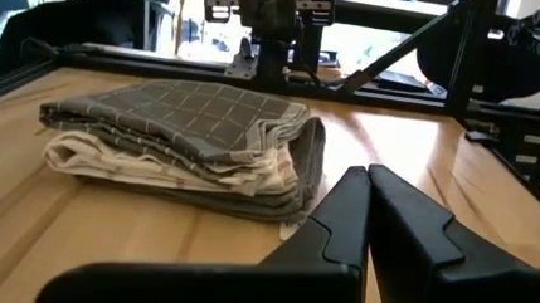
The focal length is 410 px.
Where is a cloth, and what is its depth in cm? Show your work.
Location: (186, 140)
Opposite edges: (43, 104), (321, 172)
Size in pixels = sqrt((321 - 43)^2 + (172 - 104)^2) = 286 px
Physical size: about 29.5 cm
Distance from the camera = focal length * physical size / size in pixels = 410 * 29.5 / 286 = 42.3 cm
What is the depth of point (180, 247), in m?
0.337
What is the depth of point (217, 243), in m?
0.348
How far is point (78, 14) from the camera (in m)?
2.029
